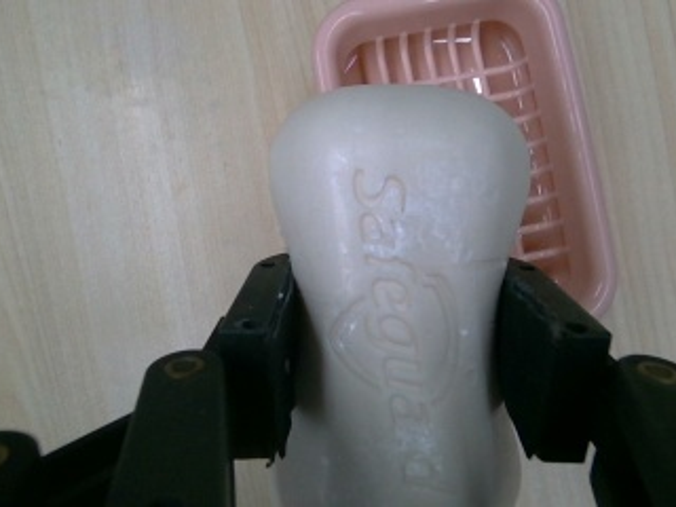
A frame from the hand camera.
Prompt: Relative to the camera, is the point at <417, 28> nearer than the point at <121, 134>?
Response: Yes.

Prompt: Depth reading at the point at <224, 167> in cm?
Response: 18.0 centimeters.

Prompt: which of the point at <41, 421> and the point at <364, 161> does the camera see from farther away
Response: The point at <41, 421>.

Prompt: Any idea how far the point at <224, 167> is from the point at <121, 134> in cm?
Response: 4.3 centimeters.

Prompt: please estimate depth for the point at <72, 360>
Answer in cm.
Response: 17.9 centimeters.

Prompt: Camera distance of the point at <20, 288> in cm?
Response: 18.0 centimeters.

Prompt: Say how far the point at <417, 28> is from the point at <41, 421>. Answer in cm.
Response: 20.0 centimeters.

